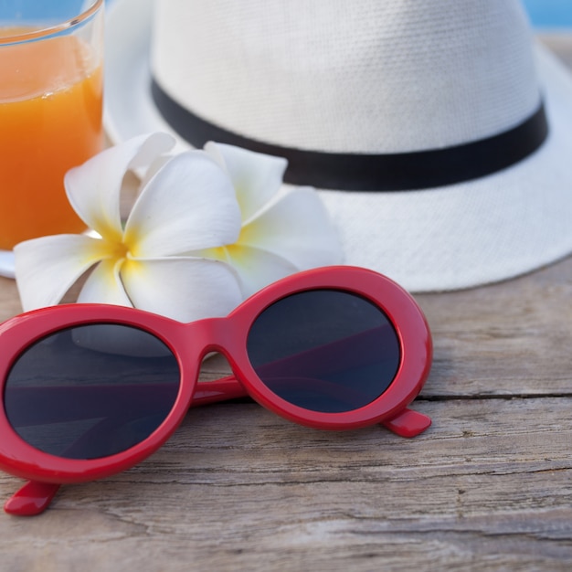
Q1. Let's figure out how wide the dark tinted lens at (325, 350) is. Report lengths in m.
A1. 0.049 meters

